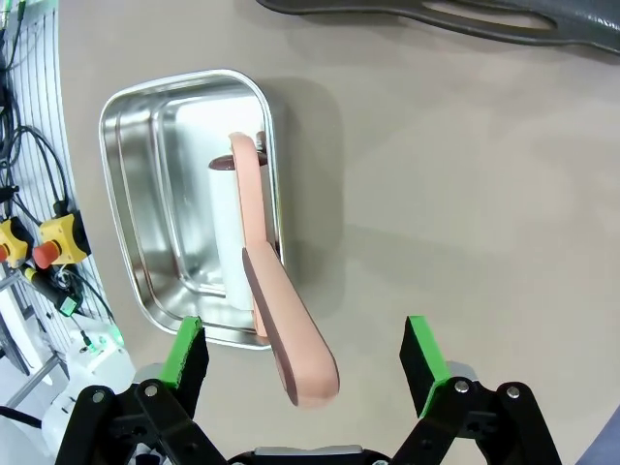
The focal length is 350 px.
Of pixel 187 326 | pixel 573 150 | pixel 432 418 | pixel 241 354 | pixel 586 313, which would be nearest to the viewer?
pixel 432 418

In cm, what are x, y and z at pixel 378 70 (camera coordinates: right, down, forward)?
(4.1, -10.4, 19.9)

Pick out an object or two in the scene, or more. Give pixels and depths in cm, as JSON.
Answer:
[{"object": "pink handle", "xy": [280, 311], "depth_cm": 13.8}]

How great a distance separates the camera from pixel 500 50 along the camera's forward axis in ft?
0.570

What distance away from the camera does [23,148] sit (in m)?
0.490

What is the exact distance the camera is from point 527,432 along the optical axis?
0.069 meters

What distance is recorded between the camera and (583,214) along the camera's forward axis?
19.6 centimetres

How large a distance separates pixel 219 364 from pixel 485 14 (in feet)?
1.237

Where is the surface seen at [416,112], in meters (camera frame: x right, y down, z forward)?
(0.065, -0.078, 0.204)

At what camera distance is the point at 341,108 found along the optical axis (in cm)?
21.4

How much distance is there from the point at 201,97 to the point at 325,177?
107 millimetres

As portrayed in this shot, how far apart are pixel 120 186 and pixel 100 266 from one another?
15.8 centimetres

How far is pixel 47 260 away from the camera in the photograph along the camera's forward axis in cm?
44.3

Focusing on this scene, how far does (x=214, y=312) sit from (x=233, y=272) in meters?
0.063

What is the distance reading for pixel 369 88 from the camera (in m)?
0.205

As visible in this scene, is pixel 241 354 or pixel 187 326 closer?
pixel 187 326

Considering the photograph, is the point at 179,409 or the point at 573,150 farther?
the point at 573,150

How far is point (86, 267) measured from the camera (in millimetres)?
556
